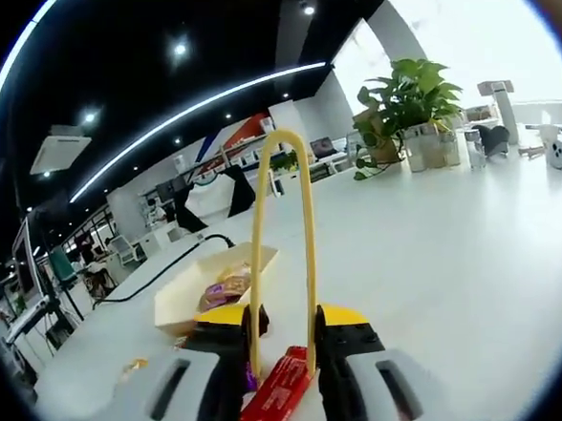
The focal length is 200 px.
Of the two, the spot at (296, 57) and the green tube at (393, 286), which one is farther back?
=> No green tube in view.
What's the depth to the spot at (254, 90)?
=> Approx. 3.9 m.
